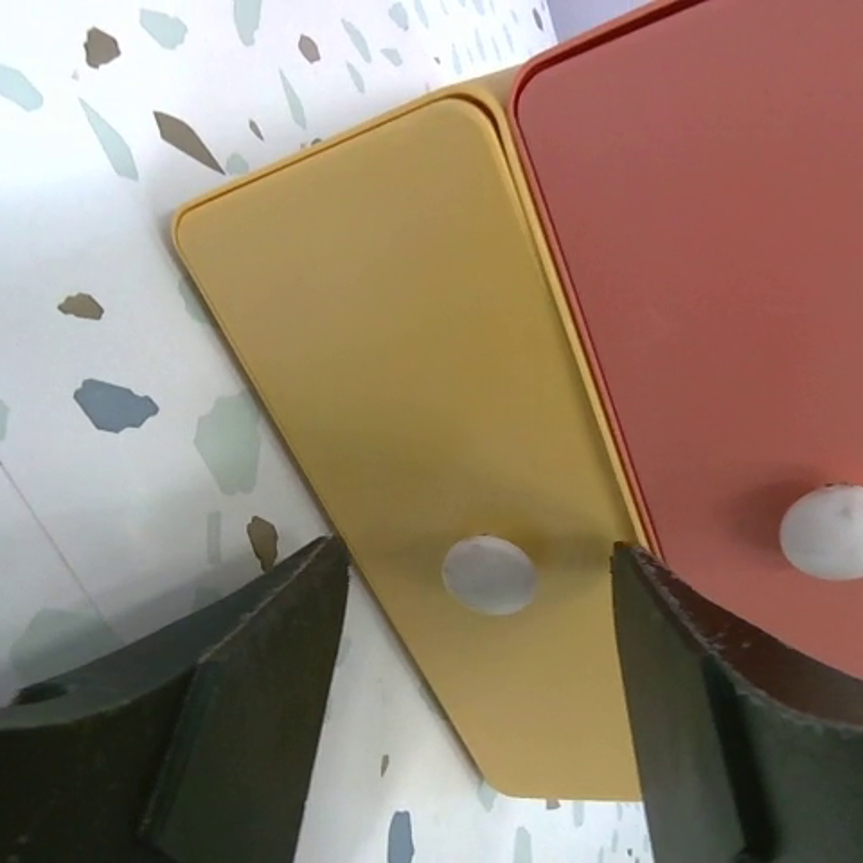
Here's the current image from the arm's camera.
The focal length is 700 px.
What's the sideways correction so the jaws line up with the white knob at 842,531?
Right 2.7 in.

